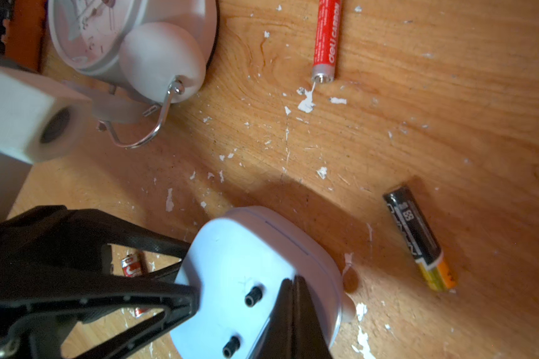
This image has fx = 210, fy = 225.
<question>Give the vertical distance between the gripper's pointing direction and the black battery seen at 420,237 in the hand-mounted camera view. (in mm) Use a full sentence.</question>
<answer>Relative to where the jaws point in the wrist view, the black battery seen at 420,237 is 14 millimetres up.</answer>
<question>Tell me whether the jaws would still fall short of the black battery seen at 420,237 once pushed 30 millimetres along their axis.</question>
<answer>No</answer>
<question>Calculate the gripper-frame translation, excluding approach, that aligns the gripper with the red battery seen at 324,36. (in mm) Use a full sentence.</question>
<answer>In the plane at right angles to the fingers, the tool must move to align with the red battery seen at 324,36 by 17 millimetres to the right and 98 millimetres up.</answer>
